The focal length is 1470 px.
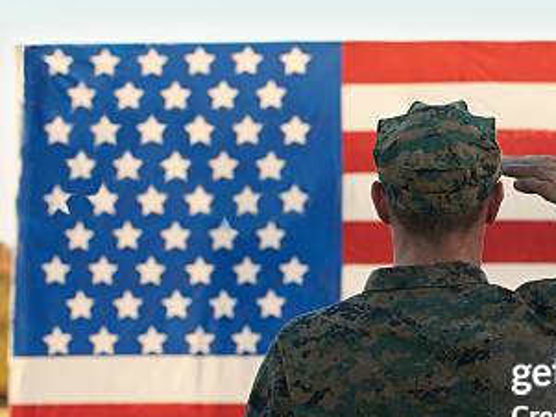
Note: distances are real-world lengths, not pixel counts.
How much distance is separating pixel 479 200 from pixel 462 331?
18 cm

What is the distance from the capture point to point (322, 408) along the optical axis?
2.08 m

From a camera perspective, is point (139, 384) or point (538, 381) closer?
point (538, 381)

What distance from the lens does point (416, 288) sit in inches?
80.6

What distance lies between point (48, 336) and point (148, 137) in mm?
989

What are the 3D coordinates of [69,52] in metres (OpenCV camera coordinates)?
(-0.93, -0.70, 6.73)

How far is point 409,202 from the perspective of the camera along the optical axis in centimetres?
203

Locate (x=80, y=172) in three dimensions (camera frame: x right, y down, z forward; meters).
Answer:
(-0.87, -0.16, 6.63)

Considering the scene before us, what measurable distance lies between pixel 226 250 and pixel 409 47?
1.21 metres

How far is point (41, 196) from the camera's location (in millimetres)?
6623

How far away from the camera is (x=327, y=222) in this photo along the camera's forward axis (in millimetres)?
6453

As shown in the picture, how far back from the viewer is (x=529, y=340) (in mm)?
2021

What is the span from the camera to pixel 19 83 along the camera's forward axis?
671 cm

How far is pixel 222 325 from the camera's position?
21.3ft

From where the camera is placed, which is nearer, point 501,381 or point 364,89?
point 501,381

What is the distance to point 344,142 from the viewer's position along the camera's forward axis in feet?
21.3

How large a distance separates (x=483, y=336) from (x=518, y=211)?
4.37 meters

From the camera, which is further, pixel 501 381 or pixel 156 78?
pixel 156 78

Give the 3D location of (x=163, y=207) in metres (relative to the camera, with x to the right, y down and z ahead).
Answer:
(-0.50, 0.00, 6.56)

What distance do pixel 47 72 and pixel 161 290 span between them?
3.65 feet

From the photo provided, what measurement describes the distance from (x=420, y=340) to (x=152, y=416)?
4582 mm
